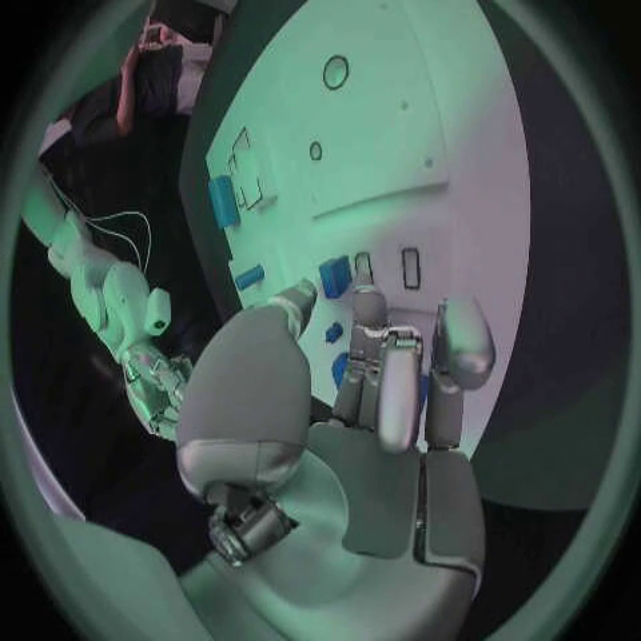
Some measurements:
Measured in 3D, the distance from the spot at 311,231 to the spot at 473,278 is 12.0 centimetres.
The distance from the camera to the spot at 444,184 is 7.5 centimetres.
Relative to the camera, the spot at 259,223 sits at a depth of 18.2 centimetres.
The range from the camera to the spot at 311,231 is 14.3 centimetres.
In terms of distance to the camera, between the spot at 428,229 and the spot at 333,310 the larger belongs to the spot at 333,310.
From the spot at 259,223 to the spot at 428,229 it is 16.5 centimetres.
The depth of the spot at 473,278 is 8.3 centimetres.
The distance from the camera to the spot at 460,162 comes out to 6.5 centimetres.
